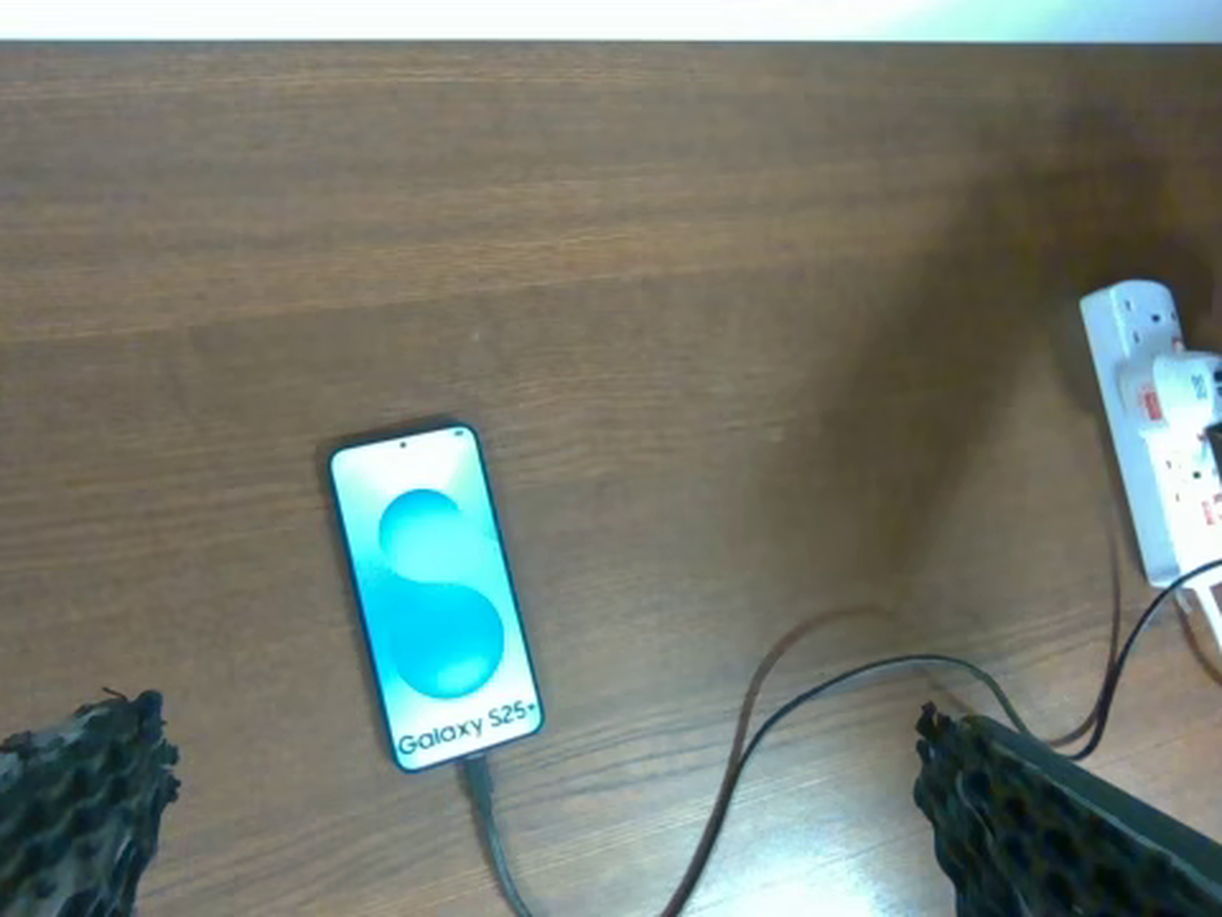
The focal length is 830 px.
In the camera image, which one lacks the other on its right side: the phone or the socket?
The socket
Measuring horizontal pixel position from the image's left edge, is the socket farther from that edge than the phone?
Yes
